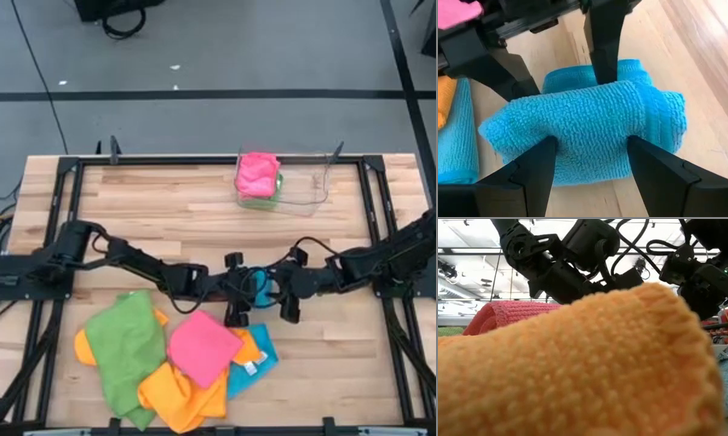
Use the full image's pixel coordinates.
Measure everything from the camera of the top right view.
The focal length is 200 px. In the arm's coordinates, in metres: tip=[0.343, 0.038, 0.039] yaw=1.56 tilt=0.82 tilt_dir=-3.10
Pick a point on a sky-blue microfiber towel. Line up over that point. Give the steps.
Sky-blue microfiber towel: pixel (584, 130)
Where the gripper would land: (597, 143)
Error right in the image ≈ -0.007 m
Error up in the image ≈ 0.004 m
Image right, in the arm's axes = (cos(yaw), sin(yaw)) = (cos(1.56), sin(1.56)) = (0.011, 1.000)
Image up, in the arm's axes = (-sin(yaw), cos(yaw)) = (-1.000, 0.011)
Move = error right × image right + error up × image up = -0.007 × (0.011, 1.000) + 0.004 × (-1.000, 0.011) = (-0.004, -0.007) m
Goal = tip + move = (0.343, 0.038) + (-0.004, -0.007) = (0.339, 0.031) m
Distance to move = √((-0.004)² + (-0.007)²) = 0.008 m
Already lined up (within 0.02 m)? 0.008 < 0.02, so yes
